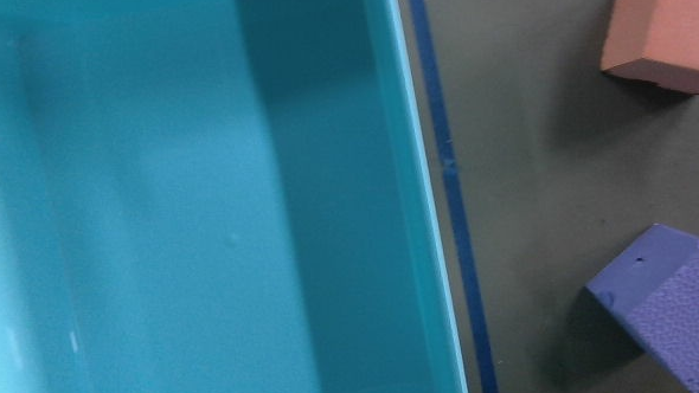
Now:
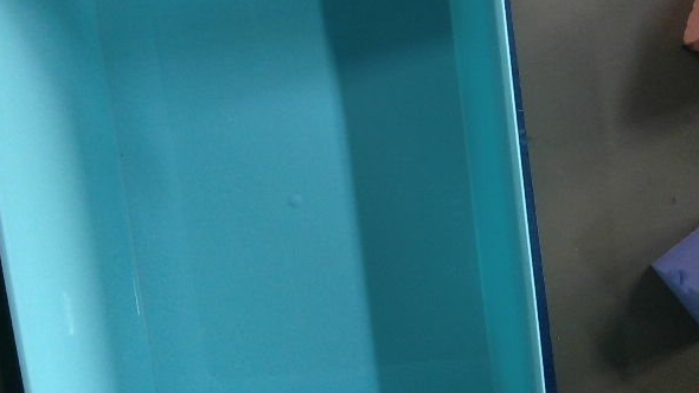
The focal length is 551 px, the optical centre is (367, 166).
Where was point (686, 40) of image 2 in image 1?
[603, 67]
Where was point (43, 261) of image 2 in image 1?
out of view
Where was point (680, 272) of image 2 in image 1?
[610, 294]
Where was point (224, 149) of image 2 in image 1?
[158, 193]
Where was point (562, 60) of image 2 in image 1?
[486, 90]
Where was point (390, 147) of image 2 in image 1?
[323, 183]
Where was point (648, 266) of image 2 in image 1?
[582, 288]
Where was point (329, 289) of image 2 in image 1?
[271, 327]
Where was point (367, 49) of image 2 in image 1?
[295, 87]
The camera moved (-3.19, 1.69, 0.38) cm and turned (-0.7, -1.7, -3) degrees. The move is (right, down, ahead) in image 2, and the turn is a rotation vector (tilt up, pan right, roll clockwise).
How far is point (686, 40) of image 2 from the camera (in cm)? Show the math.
Same point in image 1: (603, 67)
Lens distortion: small
With the camera's turn undone = (603, 67) rotated by (0.7, 1.7, 3) degrees = (628, 72)
Disparity in x = 628 - 686 = -58 px
Pixels from centre = 628 - 367 = 261 px
Depth = (focal length * move right - pixels from centre * move ahead) / disparity = (551 * (-3.19) - 261 * 0.38) / (-58) = (-1757.69 - 99.18) / (-58) = -1856.87 / (-58) = 32.0 cm
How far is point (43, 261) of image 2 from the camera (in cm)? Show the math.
Same point in image 1: out of view, so can't triangulate
Depth by eye: about 28.3 cm
